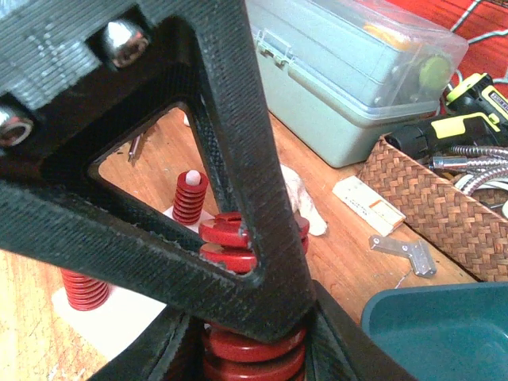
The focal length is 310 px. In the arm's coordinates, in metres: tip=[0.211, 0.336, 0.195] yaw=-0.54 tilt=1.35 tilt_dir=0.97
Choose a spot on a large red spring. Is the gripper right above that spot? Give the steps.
Large red spring: pixel (193, 182)
Spot straight below the gripper: (254, 295)
Gap right in the image ≈ -0.032 m
Gap up in the image ≈ 0.176 m
Image right, in the arm's axes = (cos(yaw), sin(yaw)) = (cos(-0.54), sin(-0.54)) = (0.858, -0.514)
Image up, in the arm's axes = (-sin(yaw), cos(yaw)) = (0.514, 0.858)
Move = gap right × image right + gap up × image up = -0.032 × (0.858, -0.514) + 0.176 × (0.514, 0.858) = (0.063, 0.167) m
Goal = tip + move = (0.211, 0.336) + (0.063, 0.167) = (0.274, 0.503) m
Distance to move = √(0.063² + 0.167²) = 0.178 m
Lined up (within 0.02 m)? 0.178 ≥ 0.02, so no
